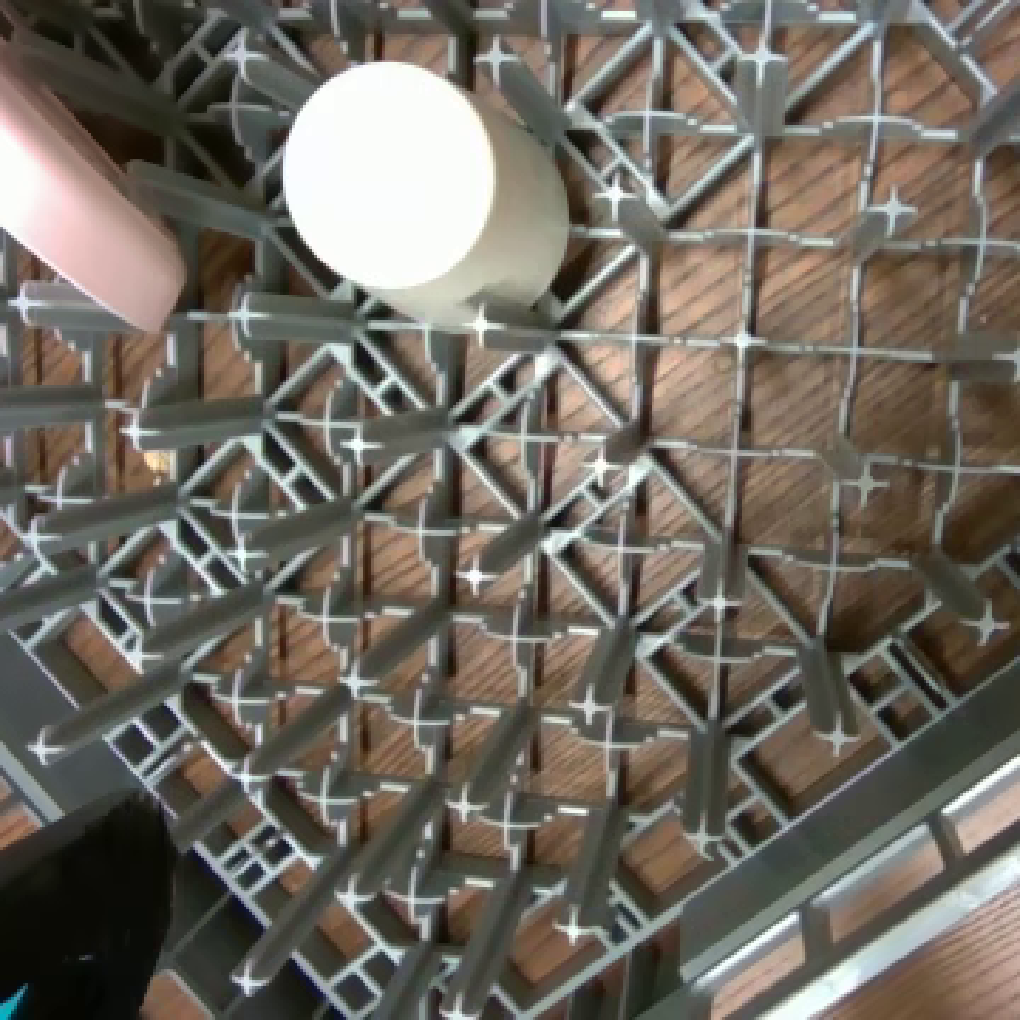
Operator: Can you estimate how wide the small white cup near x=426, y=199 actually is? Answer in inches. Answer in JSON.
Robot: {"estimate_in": 2.2}
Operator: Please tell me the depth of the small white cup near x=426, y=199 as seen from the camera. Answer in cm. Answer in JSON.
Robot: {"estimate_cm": 23.9}
